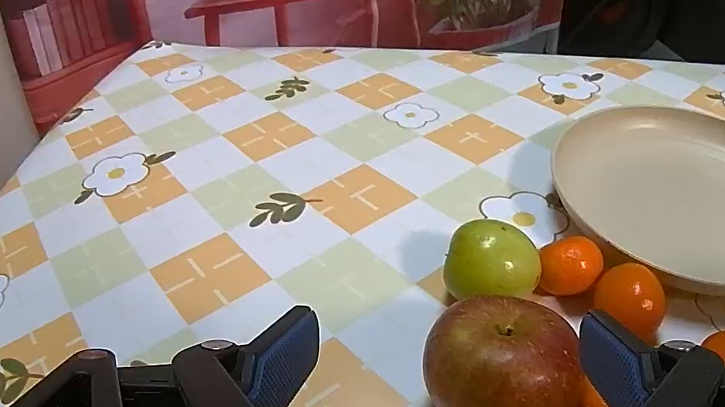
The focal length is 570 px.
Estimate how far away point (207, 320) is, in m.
0.276
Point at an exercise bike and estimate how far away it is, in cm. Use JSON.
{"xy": [624, 1], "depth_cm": 137.5}
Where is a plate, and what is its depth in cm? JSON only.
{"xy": [695, 196], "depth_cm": 36.7}
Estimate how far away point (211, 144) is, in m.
0.413
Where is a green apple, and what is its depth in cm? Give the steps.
Position in the image: (494, 258)
Edges: (445, 260), (538, 256)
Size in pixels = √((538 - 445)² + (260 - 256)²) = 93 px
Real size ≈ 4.6 cm
Distance = focal length · real size / size in pixels = 570 · 4.6 / 93 = 28.2 cm
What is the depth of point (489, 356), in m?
0.201
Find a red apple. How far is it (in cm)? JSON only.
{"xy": [502, 361], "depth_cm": 20.0}
